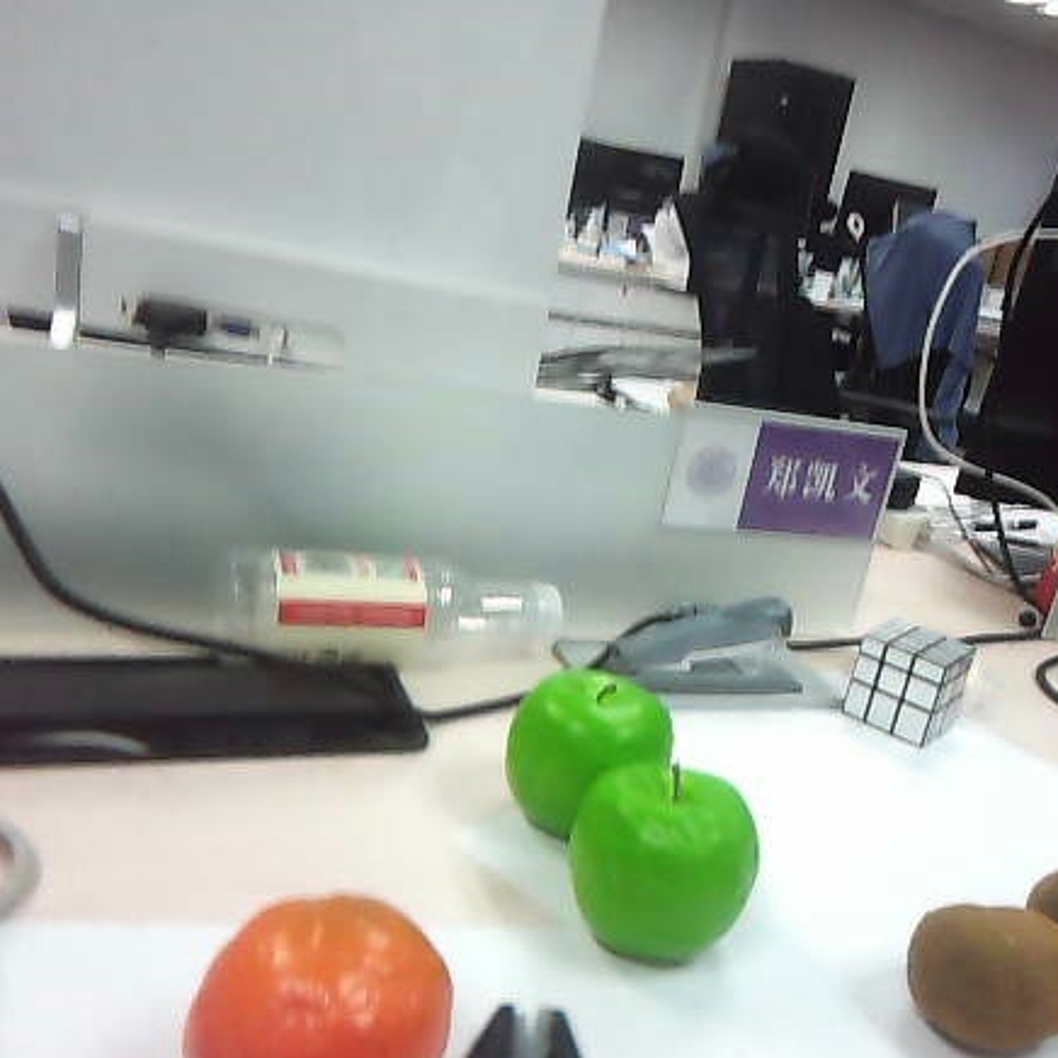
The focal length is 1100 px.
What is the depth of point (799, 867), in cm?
54.5
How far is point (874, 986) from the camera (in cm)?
46.9
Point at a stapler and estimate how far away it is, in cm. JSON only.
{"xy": [714, 644], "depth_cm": 70.1}
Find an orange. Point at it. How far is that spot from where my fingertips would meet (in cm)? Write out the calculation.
Where the fingertips would meet: pixel (529, 1026), depth ≈ 9.5 cm
Orange: pixel (319, 1015), depth ≈ 30.9 cm
Ahead = object depth - fingertip depth = 30.9 - 9.5 = 21.4 cm
Right of the fingertips ≈ -7.9 cm
Down from the fingertips ≈ 8.2 cm
Straight-line distance = √(ahead² + right² + down²) = √(21.4² + (-7.9)² + 8.2²) = 24.2 cm
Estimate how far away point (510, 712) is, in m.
0.641
